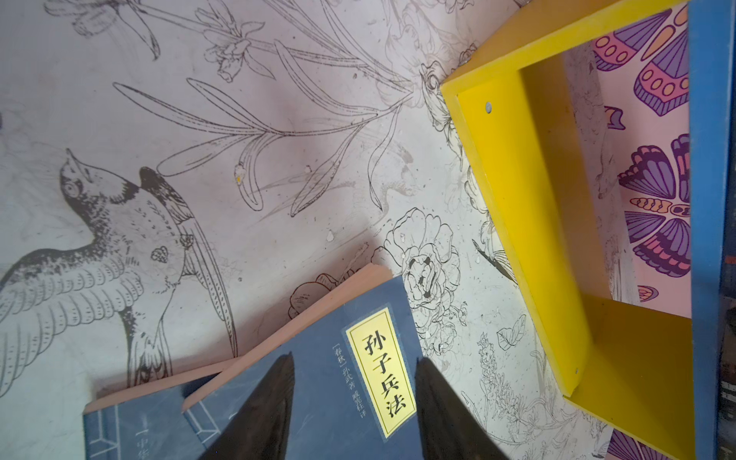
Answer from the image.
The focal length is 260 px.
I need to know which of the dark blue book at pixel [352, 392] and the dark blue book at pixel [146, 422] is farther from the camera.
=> From the camera's viewpoint, the farther of the dark blue book at pixel [352, 392] and the dark blue book at pixel [146, 422] is the dark blue book at pixel [352, 392].
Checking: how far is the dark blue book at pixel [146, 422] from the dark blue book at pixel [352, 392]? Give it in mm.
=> A string stretched from the dark blue book at pixel [146, 422] to the dark blue book at pixel [352, 392] would measure 103 mm.
